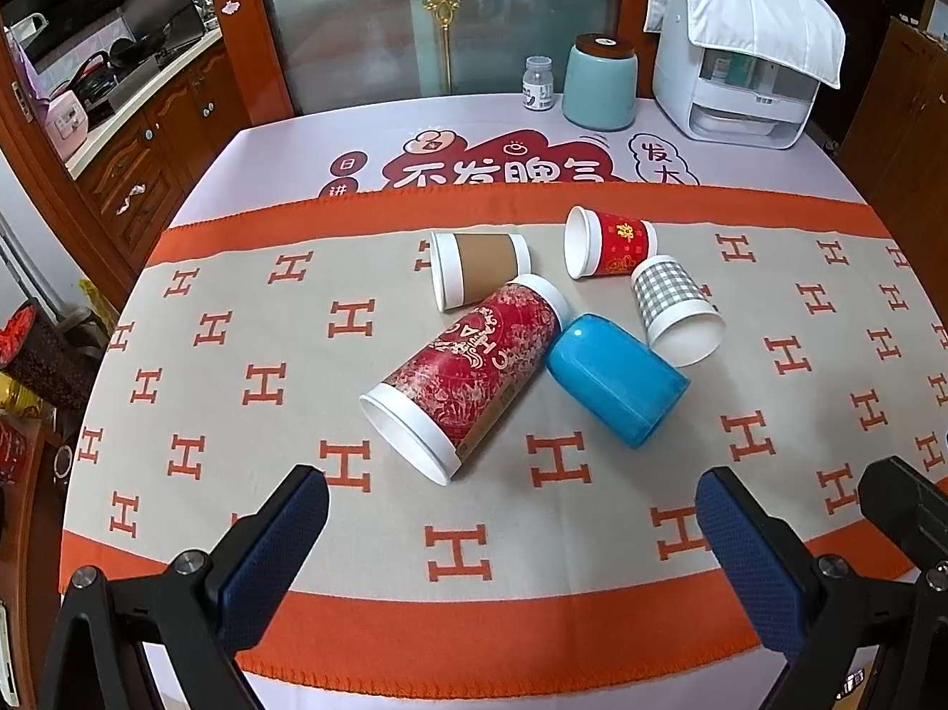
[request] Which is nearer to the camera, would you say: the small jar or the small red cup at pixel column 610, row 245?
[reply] The small red cup.
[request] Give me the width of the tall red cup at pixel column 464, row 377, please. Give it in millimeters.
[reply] Approx. 78 mm.
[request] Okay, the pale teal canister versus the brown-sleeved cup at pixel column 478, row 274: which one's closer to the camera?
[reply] The brown-sleeved cup.
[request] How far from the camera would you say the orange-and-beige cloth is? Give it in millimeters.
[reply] Approx. 387 mm.
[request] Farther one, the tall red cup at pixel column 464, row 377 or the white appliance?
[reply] The white appliance.
